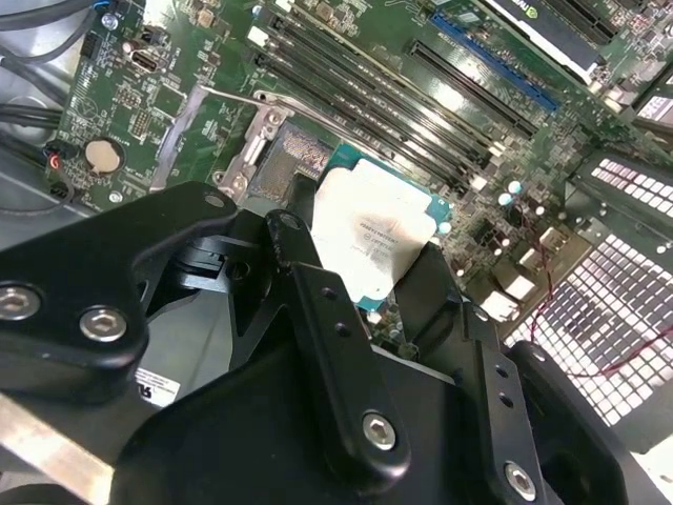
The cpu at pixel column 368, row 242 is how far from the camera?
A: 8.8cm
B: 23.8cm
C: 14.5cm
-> C: 14.5cm
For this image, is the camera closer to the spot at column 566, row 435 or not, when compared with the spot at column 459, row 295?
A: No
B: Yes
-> B: Yes
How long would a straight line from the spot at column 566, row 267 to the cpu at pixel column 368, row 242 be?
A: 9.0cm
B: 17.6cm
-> B: 17.6cm
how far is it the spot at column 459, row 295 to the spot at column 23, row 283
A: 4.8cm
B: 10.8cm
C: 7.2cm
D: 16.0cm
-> B: 10.8cm
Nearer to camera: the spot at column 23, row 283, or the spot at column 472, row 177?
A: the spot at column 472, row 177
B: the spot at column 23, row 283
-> B: the spot at column 23, row 283
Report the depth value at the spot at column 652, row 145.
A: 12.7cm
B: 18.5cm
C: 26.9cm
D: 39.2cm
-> B: 18.5cm
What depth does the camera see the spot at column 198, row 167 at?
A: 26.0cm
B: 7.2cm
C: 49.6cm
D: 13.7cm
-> A: 26.0cm
